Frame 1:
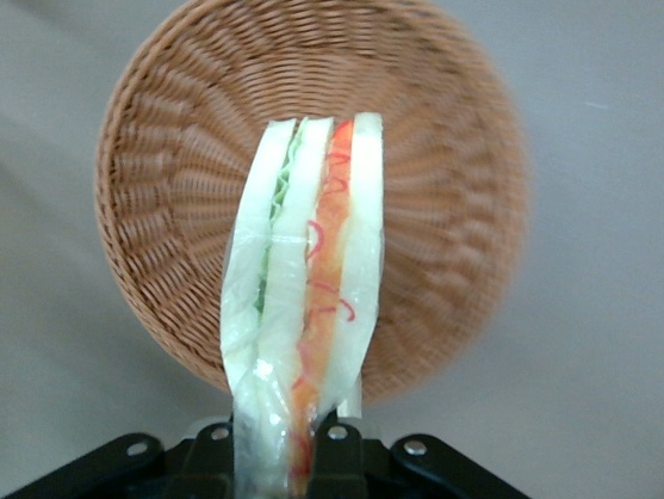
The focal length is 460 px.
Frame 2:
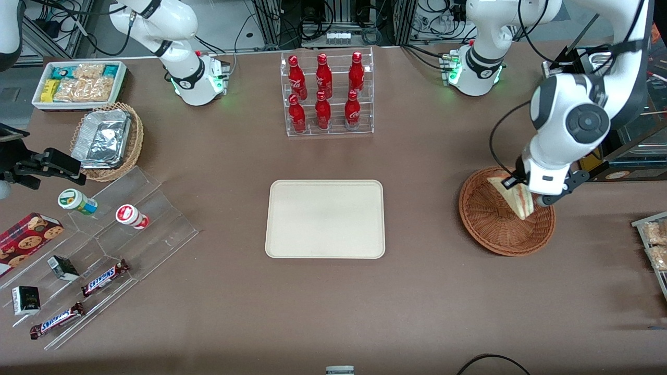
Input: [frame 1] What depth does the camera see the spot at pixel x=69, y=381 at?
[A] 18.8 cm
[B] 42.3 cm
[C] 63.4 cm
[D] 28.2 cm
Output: B
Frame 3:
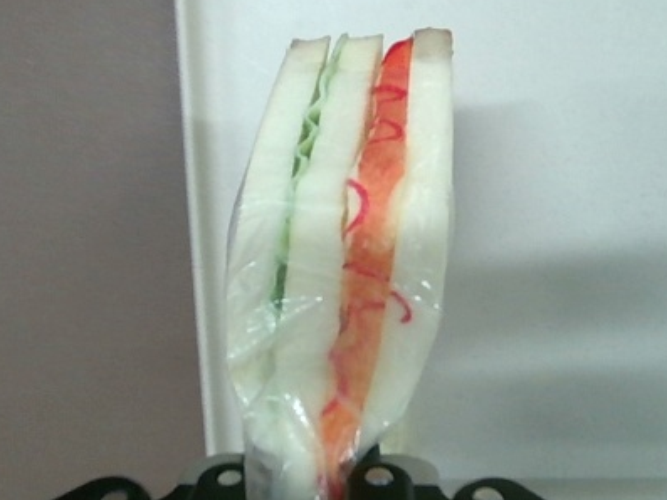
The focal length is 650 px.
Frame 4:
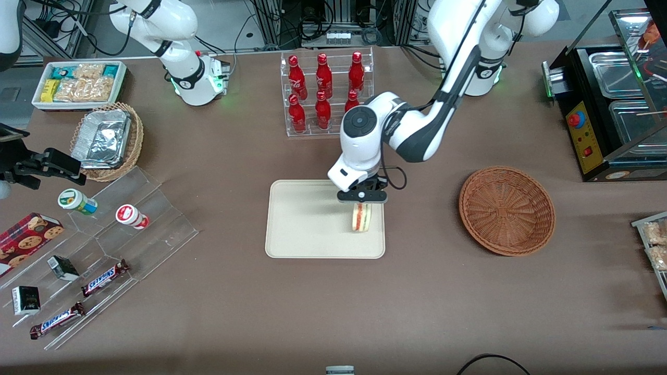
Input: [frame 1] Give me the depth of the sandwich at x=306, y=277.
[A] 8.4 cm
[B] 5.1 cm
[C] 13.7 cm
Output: C
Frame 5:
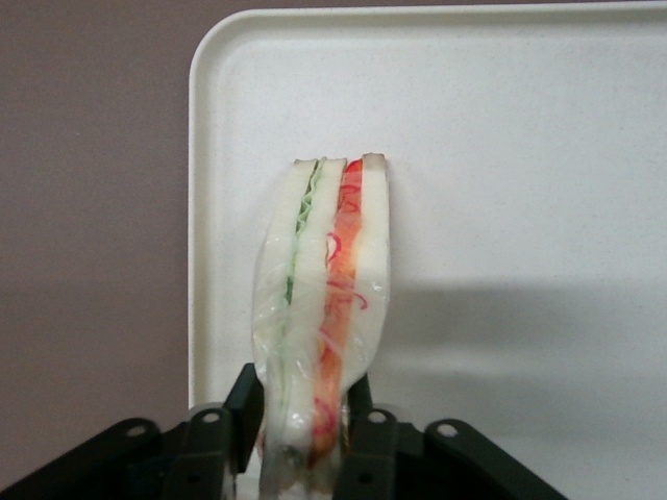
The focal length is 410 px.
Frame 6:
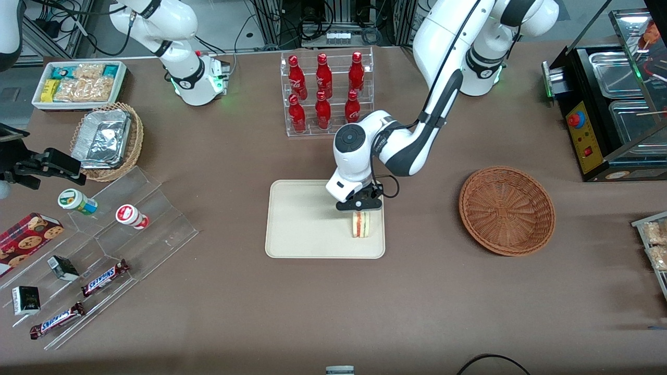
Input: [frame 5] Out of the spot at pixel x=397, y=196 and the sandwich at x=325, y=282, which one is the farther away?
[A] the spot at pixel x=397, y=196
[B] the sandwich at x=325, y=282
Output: A
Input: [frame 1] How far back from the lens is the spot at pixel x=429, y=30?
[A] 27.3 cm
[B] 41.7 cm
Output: A
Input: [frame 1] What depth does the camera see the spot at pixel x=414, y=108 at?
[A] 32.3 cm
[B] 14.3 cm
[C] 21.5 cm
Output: A
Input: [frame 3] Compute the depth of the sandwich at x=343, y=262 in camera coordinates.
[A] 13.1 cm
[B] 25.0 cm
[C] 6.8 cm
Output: A
